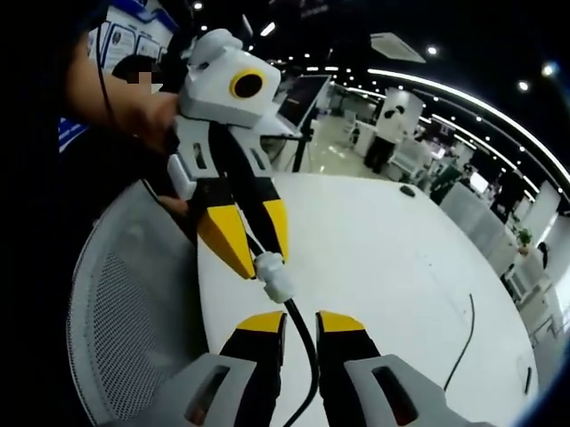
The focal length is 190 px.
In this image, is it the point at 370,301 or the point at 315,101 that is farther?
the point at 315,101

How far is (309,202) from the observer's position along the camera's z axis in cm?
56.1

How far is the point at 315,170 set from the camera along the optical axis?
110.27 inches

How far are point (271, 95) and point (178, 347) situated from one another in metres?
0.333

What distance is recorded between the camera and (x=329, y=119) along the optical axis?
15.896 feet

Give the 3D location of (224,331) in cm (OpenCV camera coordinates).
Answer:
(-10.3, 16.6, 23.7)

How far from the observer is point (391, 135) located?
109.80 inches

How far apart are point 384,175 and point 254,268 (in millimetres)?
3755

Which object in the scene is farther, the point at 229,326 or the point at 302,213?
the point at 302,213

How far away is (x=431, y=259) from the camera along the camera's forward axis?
1.594ft

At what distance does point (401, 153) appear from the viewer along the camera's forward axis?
8.313 feet

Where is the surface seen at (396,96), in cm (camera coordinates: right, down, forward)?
(310.6, -375.2, 409.9)

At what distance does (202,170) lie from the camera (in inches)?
4.26

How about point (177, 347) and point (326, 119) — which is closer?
point (177, 347)

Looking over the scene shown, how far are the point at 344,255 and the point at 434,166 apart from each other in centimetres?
382.6

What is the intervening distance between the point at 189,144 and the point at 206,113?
0.099 feet

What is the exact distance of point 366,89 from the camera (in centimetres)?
464.5

